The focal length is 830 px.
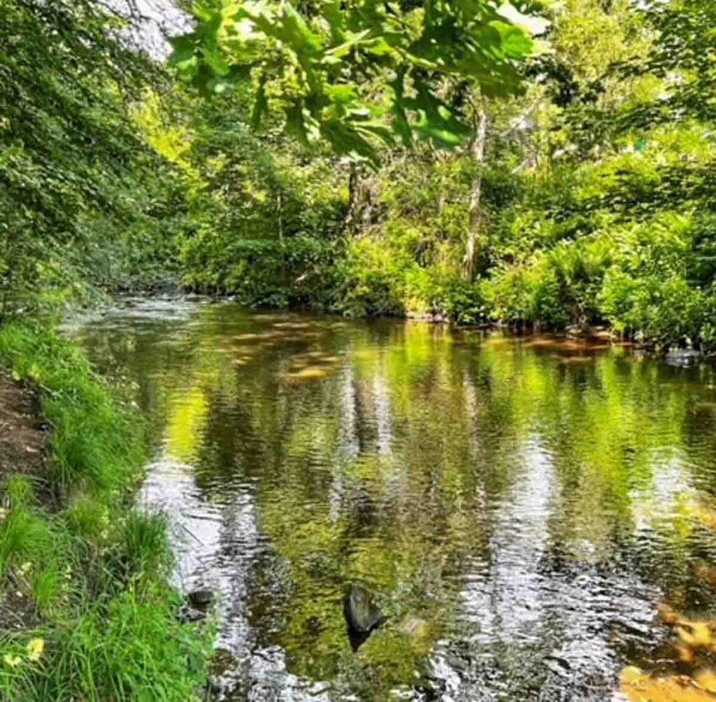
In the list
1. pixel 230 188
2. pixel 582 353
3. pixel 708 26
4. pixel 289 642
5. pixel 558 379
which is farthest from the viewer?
pixel 230 188

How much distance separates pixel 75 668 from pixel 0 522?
104 centimetres

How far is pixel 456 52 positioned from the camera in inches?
42.5

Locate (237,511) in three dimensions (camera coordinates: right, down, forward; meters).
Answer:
(-0.88, 1.18, 6.11)

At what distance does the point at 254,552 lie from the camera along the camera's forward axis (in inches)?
210

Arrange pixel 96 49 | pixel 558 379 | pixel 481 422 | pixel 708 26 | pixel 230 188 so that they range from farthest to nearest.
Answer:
pixel 230 188, pixel 558 379, pixel 481 422, pixel 708 26, pixel 96 49

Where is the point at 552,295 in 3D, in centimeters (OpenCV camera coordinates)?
(366, -104, 1566)

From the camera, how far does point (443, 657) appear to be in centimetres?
407

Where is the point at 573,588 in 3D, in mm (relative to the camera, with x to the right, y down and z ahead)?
(1255, 1379, 4852)

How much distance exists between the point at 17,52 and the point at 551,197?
13943 millimetres

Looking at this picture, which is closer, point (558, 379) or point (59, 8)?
point (59, 8)

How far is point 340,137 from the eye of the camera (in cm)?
118

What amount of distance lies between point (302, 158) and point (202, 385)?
12.3 m

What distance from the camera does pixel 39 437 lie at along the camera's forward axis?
542cm

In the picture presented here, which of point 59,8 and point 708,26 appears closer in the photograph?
point 59,8

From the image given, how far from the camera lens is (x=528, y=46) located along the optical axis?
105 centimetres

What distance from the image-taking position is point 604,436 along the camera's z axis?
8.17 m

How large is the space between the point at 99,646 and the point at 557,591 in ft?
9.37

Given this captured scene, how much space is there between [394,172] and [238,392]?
34.4ft

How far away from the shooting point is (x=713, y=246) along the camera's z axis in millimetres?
7363

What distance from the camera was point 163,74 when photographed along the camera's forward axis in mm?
5363

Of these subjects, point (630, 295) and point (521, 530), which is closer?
point (521, 530)

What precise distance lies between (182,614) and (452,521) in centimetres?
226
